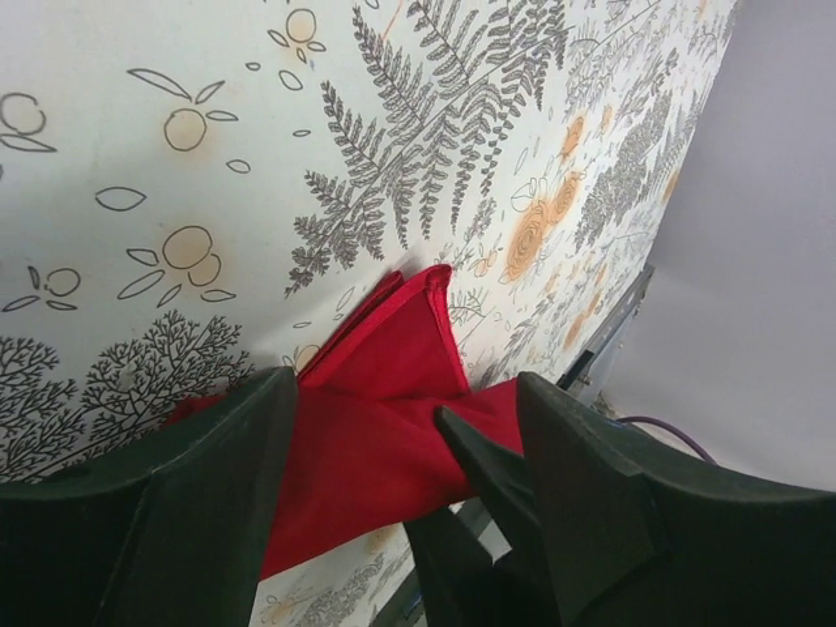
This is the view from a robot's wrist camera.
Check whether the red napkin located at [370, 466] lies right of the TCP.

no

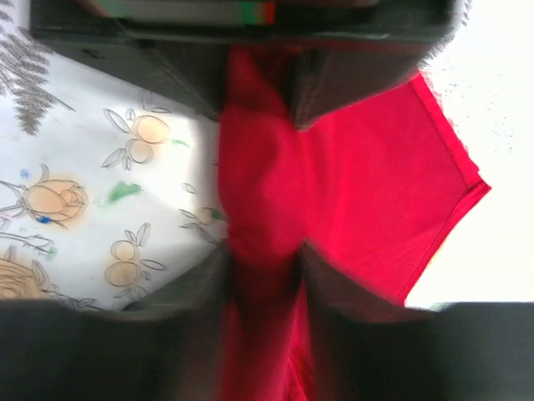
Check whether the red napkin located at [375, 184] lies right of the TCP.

yes

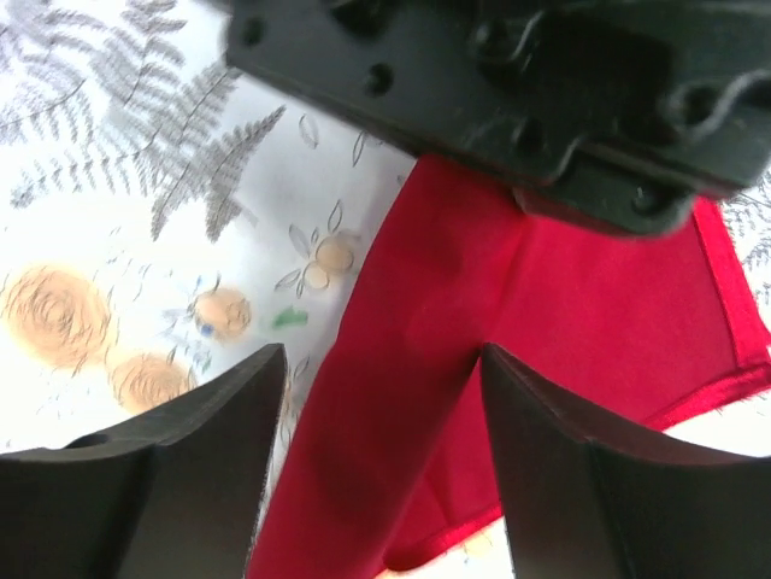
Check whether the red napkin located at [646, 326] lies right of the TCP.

yes

